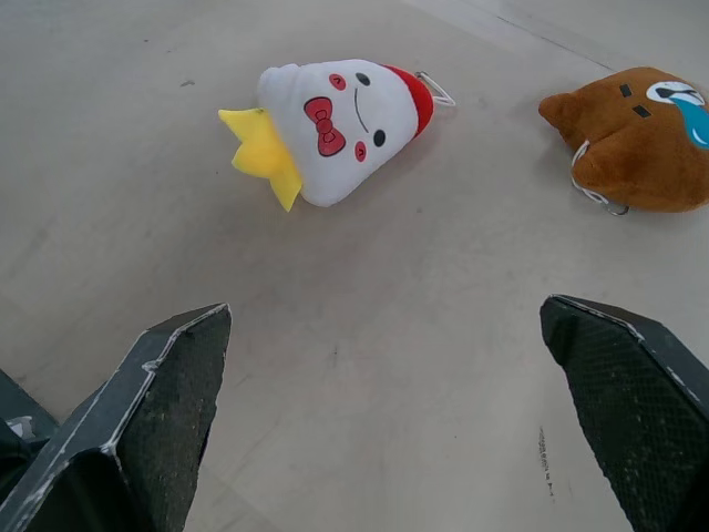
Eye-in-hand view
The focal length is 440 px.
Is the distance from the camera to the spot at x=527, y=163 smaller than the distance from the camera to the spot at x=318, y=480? No.
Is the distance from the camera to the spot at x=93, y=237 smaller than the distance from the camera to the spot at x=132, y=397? No.
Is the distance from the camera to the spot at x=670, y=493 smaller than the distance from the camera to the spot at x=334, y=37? Yes.
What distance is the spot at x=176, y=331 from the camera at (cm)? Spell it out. Seven centimetres.
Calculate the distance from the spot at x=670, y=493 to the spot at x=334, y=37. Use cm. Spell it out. Thirty-three centimetres.
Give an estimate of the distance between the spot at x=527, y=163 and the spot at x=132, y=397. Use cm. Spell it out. Twenty-seven centimetres.
